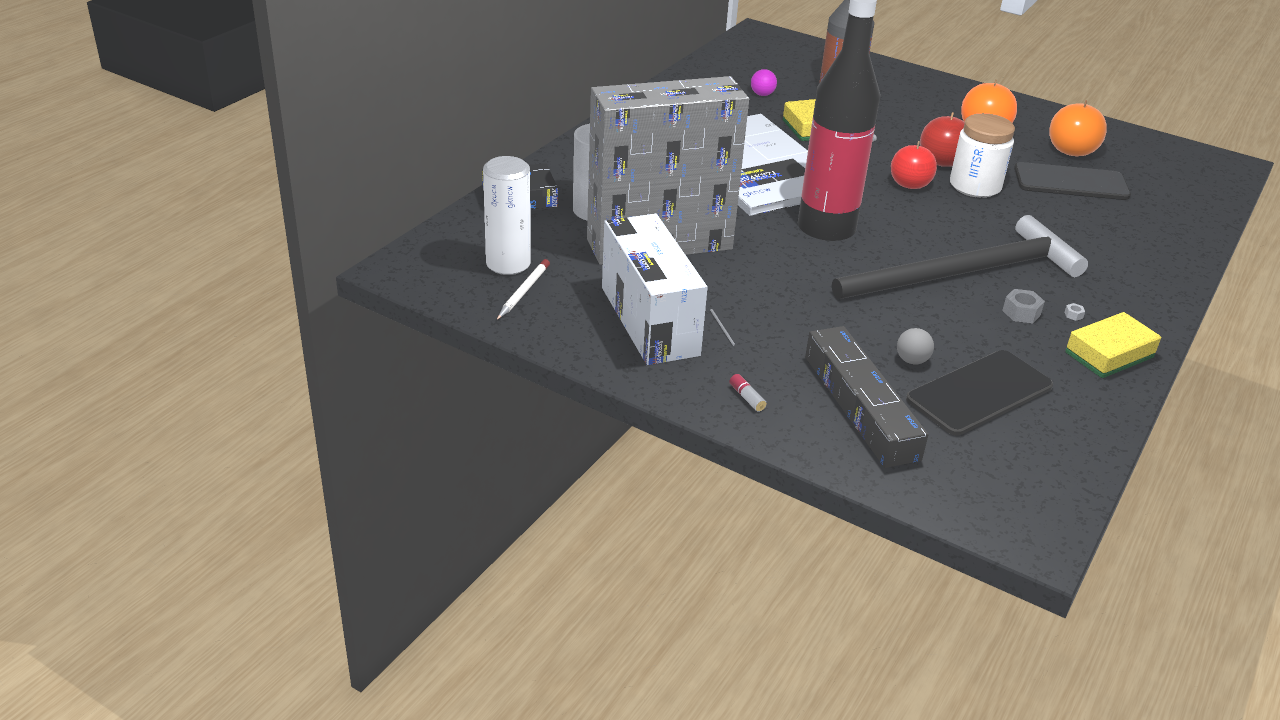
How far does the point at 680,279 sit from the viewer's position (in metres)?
1.30

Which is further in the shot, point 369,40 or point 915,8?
point 915,8

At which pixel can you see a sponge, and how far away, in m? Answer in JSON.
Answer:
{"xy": [1113, 344], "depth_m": 1.355}

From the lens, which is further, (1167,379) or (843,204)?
(843,204)

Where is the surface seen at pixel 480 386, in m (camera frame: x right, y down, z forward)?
(-0.247, 0.041, 1.905)

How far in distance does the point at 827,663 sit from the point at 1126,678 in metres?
0.49

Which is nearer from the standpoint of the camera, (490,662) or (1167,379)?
(1167,379)

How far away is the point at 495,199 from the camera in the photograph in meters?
1.40

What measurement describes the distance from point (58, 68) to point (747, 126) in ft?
8.92

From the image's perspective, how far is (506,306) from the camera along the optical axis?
4.572ft

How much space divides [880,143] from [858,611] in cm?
81.4

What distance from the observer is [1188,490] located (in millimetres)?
2403

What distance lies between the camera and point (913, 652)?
2046 mm

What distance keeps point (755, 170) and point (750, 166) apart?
0.01 meters

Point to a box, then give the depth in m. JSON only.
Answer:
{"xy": [668, 159], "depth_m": 1.427}

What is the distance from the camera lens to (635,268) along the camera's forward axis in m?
1.32

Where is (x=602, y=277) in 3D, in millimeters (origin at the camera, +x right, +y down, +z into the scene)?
(-44, -96, 1439)

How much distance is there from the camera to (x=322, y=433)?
5.283ft

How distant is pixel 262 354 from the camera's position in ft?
8.54
